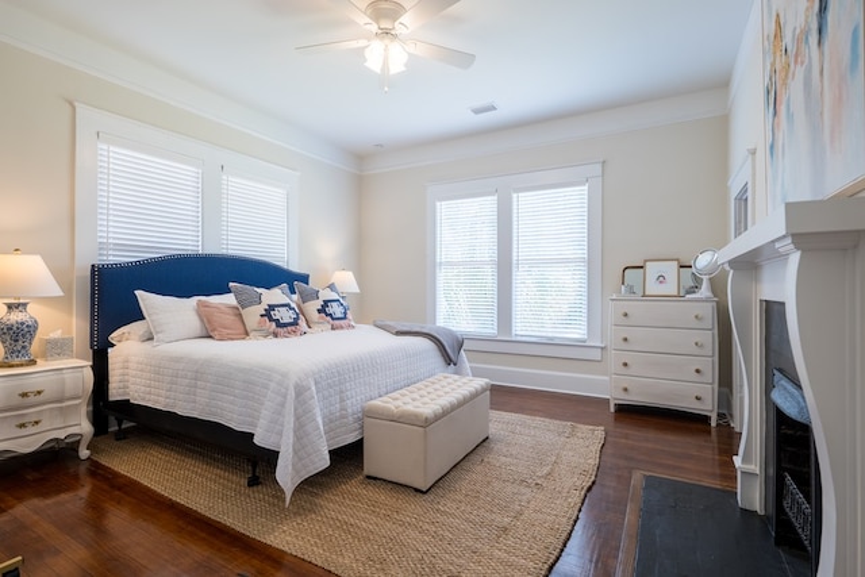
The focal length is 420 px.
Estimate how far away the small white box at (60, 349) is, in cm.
269.3
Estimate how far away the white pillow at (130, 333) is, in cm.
299.4
